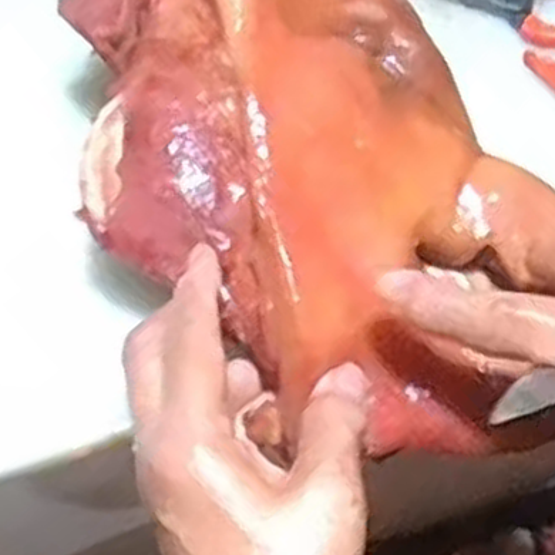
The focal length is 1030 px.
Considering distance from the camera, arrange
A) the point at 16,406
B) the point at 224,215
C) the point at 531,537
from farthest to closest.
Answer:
1. the point at 531,537
2. the point at 16,406
3. the point at 224,215

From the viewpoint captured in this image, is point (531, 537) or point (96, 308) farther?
point (531, 537)

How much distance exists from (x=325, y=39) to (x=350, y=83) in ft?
0.068

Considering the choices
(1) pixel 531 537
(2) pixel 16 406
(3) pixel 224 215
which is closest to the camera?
(3) pixel 224 215

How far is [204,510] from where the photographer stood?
314 mm

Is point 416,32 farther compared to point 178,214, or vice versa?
point 416,32

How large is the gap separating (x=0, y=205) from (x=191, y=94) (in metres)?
0.122

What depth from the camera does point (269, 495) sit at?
1.046 feet

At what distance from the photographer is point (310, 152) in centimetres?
37.8

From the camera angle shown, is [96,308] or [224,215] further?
[96,308]

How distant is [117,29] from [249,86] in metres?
0.072

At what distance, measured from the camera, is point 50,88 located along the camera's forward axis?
50.5cm

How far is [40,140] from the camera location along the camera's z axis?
19.21 inches

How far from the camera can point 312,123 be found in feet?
1.258

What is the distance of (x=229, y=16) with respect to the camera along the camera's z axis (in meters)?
0.391

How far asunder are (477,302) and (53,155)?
0.238 metres

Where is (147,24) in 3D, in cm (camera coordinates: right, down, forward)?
(-5.1, -10.0, 41.4)

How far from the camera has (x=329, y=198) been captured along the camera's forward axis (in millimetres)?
374

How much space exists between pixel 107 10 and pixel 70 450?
0.176m

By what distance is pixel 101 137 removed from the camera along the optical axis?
402 mm

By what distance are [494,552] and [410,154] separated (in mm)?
444

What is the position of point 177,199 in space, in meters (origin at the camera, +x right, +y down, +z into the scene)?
(-0.037, -0.029, 0.383)

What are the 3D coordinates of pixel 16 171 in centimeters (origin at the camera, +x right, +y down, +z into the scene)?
(-11.9, -4.8, 48.1)
